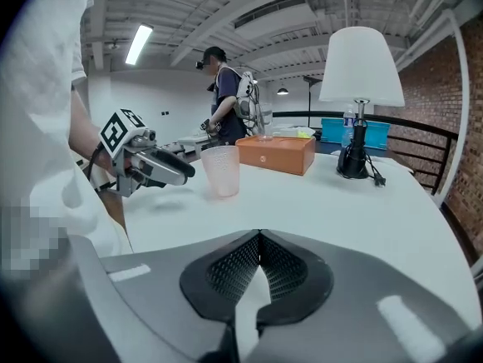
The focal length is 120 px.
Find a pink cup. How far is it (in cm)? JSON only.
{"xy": [220, 171], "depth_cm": 22.5}
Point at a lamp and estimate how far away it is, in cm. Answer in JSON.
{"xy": [357, 84], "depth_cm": 17.3}
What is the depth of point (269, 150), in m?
0.358
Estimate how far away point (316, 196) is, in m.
0.241
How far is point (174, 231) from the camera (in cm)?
17.2
